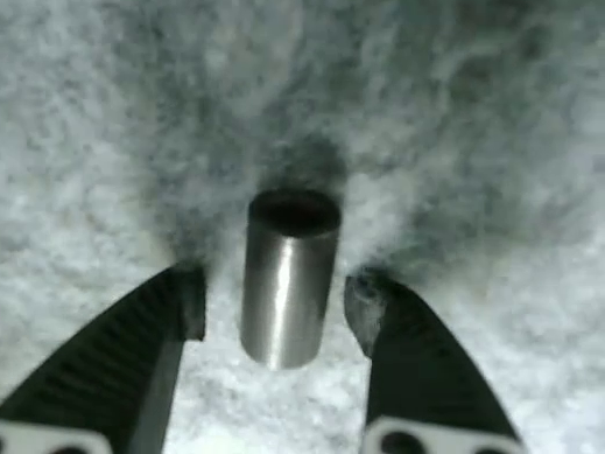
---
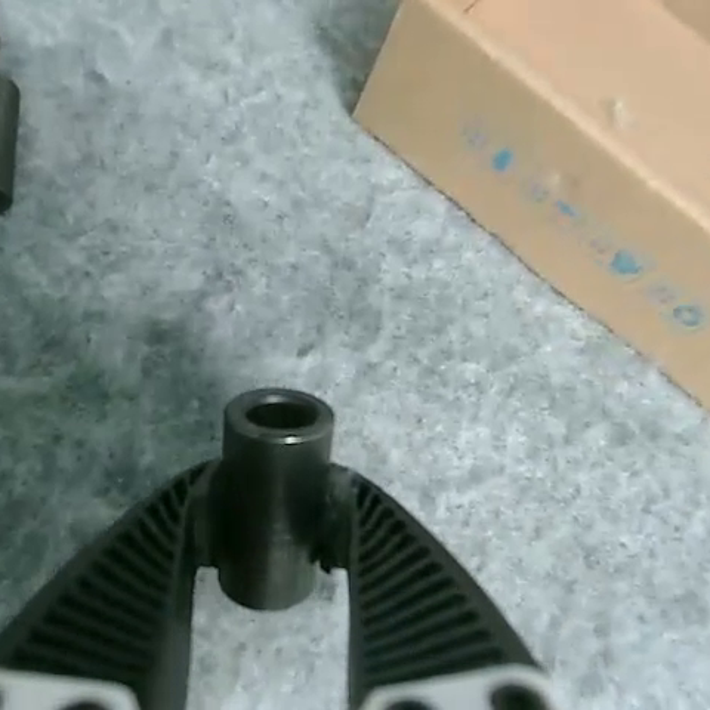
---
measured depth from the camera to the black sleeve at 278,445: 10.8 centimeters
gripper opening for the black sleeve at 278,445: 2.1 centimeters
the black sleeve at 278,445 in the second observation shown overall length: 4.0 centimeters
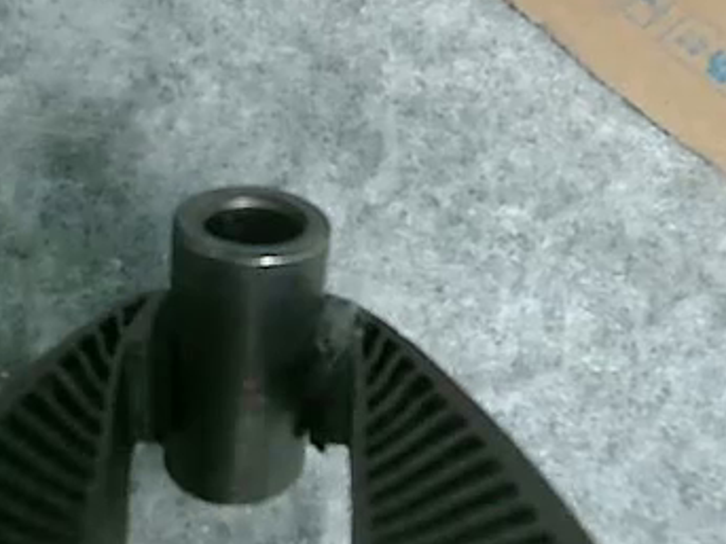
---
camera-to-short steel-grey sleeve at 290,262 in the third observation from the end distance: 10.7 centimeters
